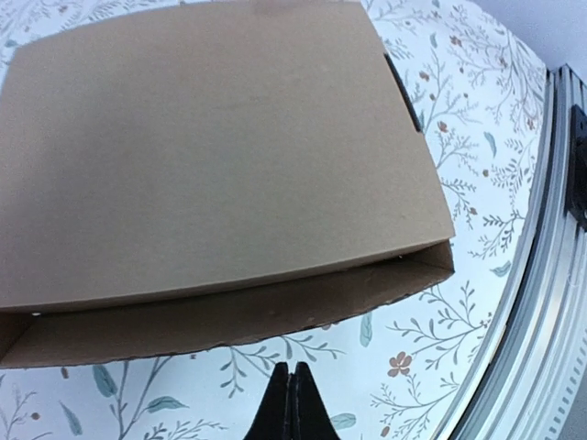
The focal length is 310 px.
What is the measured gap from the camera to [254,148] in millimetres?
142

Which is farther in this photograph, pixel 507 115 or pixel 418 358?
pixel 507 115

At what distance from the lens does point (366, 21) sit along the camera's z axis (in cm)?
18.1

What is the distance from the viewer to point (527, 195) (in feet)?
0.803

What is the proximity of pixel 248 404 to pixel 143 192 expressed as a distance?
138 mm

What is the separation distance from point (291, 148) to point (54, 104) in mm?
138

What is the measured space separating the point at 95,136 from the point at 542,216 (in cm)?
37.3

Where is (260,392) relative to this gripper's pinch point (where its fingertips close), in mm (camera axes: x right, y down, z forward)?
(-19, 56, 77)

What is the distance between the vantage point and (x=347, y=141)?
0.490 feet

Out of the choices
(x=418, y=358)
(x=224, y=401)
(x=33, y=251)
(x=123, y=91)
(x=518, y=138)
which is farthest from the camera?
(x=518, y=138)

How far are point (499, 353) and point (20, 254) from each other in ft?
1.115

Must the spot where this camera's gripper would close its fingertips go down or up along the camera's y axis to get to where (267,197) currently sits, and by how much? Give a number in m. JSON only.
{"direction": "up", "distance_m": 0.060}

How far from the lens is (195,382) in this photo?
165mm

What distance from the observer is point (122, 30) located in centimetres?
15.4

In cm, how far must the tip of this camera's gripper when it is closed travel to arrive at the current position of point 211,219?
7.2

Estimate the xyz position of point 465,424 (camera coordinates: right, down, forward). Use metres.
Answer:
(0.140, 0.169, 0.185)

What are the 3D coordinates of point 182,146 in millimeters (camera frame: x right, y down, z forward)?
(-51, -32, 138)

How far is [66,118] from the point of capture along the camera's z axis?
5.26 inches

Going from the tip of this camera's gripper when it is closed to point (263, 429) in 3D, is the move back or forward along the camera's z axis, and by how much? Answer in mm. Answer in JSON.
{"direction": "back", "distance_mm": 34}

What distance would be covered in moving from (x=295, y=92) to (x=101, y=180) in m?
0.107

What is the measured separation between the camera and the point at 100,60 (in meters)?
0.146

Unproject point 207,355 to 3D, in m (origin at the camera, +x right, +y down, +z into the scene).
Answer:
(-0.050, 0.084, 0.171)

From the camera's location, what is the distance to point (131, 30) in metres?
0.155

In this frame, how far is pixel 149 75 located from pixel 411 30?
0.274 meters

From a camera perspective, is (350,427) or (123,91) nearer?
(123,91)

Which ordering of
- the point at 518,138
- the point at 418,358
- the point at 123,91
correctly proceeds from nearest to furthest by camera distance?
the point at 123,91 < the point at 418,358 < the point at 518,138
